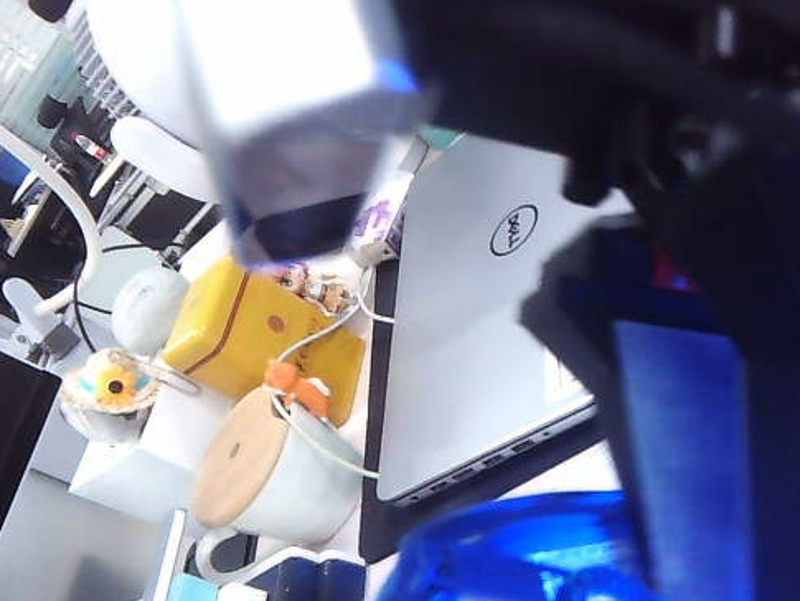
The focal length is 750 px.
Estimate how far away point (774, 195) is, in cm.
8.8
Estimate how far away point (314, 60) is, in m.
0.094
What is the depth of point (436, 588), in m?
0.108
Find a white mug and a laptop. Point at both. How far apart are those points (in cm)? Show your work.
White mug: pixel (263, 482), depth ≈ 46.3 cm
Laptop: pixel (479, 392), depth ≈ 42.9 cm
Difference across the image ≈ 14.4 cm
Depth difference = 46.3 - 42.9 = 3.4 cm
Straight-line distance = sqrt(difference across the image^2 + depth difference^2) = sqrt(14.4^2 + 3.4^2) = 14.8 cm
